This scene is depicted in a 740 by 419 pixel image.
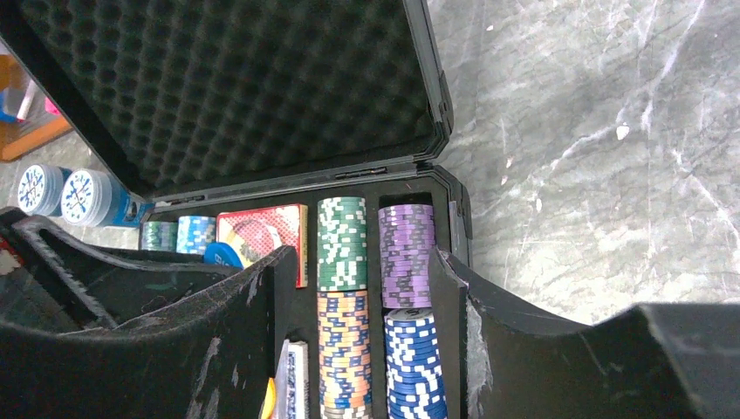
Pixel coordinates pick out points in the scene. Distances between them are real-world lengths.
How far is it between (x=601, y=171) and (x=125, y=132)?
415 mm

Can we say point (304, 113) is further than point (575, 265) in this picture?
Yes

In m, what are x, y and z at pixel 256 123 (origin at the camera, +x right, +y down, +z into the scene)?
(-0.099, -0.069, 0.311)

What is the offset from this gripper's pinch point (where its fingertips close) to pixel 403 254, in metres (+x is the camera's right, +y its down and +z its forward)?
(0.023, 0.012, 0.100)

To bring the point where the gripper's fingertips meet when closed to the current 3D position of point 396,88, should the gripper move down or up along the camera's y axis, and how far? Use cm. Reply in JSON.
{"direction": "up", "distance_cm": 10.1}

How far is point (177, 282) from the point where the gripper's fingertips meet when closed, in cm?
12.7

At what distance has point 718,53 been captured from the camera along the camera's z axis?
0.247 m

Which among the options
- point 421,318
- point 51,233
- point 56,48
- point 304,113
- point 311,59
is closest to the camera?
point 51,233

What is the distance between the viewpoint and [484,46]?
1.033 ft

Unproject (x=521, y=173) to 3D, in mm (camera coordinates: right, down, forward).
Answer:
(111, -26, 290)

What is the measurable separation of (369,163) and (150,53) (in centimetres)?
19.9

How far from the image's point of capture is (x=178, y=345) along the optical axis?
0.062 meters

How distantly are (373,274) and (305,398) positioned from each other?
0.351 ft

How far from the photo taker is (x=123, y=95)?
13.20 inches

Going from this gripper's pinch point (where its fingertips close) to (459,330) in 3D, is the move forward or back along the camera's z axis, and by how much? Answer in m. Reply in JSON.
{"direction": "back", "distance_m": 0.058}

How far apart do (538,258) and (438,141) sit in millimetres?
115

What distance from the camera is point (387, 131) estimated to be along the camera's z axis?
282 mm

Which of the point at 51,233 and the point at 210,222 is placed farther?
the point at 210,222

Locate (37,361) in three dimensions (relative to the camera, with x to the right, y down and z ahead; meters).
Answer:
(-0.036, 0.017, 0.040)

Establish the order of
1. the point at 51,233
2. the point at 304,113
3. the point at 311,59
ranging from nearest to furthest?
the point at 51,233
the point at 311,59
the point at 304,113

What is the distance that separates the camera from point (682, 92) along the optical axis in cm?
25.3

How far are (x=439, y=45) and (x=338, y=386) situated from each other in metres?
0.286

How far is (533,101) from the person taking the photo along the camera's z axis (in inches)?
11.54

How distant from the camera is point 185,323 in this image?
0.240 ft

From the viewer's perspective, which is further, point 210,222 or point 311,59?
point 210,222

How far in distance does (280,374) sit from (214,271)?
10.5cm

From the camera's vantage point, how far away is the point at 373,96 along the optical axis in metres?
0.270
